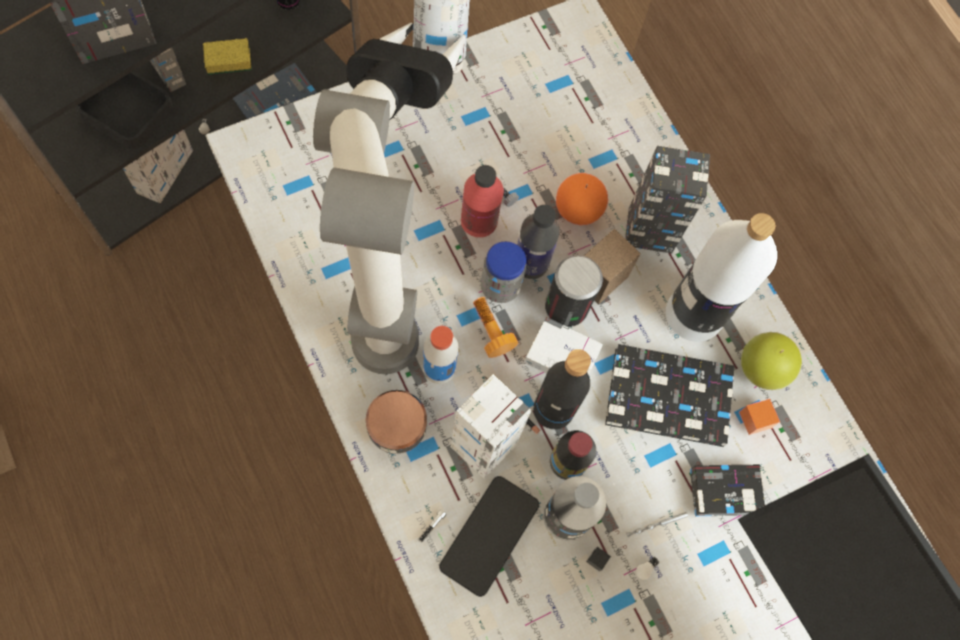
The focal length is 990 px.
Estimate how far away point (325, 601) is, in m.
2.131
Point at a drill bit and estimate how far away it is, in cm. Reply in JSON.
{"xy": [659, 523], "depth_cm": 136.7}
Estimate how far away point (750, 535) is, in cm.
124.4
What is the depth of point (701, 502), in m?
1.359
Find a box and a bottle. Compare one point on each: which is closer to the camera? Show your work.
Box: at (488, 426), depth ≈ 120.1 cm
Bottle: at (481, 202), depth ≈ 140.2 cm
Comparison: 120.1 < 140.2
Closer: box
